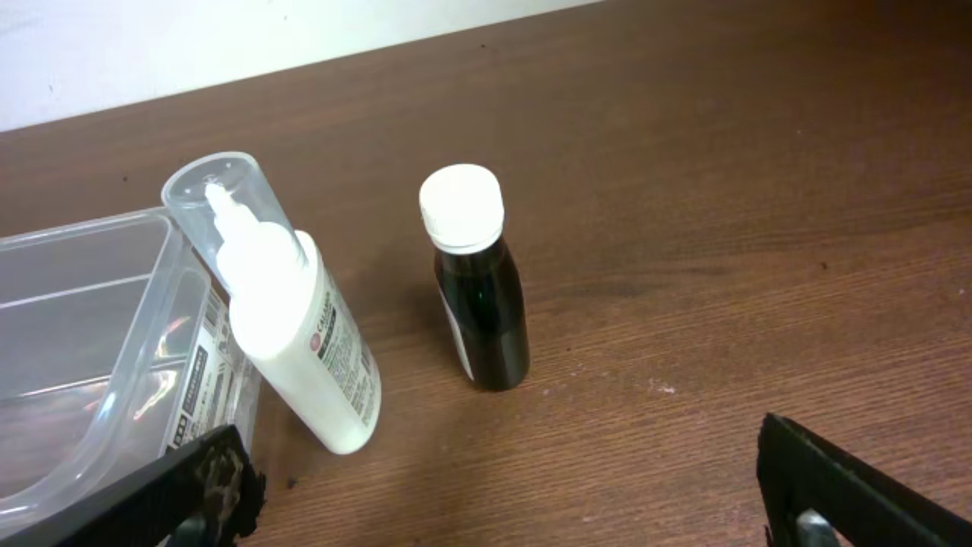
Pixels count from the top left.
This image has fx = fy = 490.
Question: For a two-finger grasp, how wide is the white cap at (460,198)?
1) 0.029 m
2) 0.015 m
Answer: 1)

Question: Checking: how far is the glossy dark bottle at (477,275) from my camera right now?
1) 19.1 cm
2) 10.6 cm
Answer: 1)

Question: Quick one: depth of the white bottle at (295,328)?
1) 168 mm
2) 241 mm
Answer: 1)

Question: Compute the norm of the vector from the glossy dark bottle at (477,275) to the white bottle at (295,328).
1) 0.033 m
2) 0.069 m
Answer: 2)

